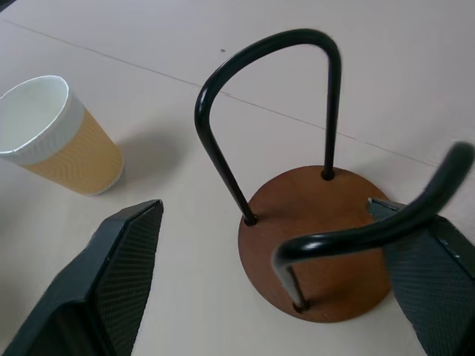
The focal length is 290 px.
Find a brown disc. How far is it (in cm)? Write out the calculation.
Location: (297, 204)
Endpoints: (310, 166), (316, 321)
Apparent span = √((316 - 310)² + (321 - 166)²) = 155 px
Actual span ≈ 10.6 cm
Depth = focal length × actual span / apparent span = 290 × 10.6 / 155 = 19.8 cm
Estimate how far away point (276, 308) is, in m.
0.185
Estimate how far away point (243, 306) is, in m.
0.191
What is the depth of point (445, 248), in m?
0.066
